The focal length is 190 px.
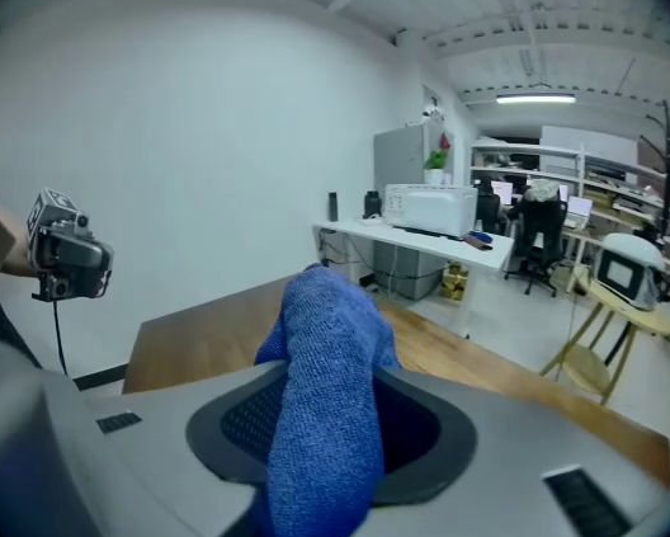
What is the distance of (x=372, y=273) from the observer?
202.9cm

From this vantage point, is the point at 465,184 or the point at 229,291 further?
the point at 465,184

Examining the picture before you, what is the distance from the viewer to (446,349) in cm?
31.9

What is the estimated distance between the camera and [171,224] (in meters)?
0.915

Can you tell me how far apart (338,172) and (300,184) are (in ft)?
1.199

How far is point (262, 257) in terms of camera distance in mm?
1319

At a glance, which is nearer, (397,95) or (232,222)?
(232,222)

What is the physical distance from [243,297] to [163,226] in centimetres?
88.1

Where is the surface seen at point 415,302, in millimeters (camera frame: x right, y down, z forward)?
(753, 320, 1702)

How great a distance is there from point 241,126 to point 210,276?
99.1cm

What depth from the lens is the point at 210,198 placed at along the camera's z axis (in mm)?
1010

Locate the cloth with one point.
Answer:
[325,328]

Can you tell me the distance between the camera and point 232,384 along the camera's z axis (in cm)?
7.1

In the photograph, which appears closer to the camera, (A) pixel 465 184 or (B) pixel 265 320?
(B) pixel 265 320

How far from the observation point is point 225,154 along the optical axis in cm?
97.9

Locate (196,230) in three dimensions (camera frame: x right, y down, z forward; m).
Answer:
(-0.852, -0.235, 1.013)

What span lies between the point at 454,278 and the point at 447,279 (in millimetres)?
74

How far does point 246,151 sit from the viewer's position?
1.048m
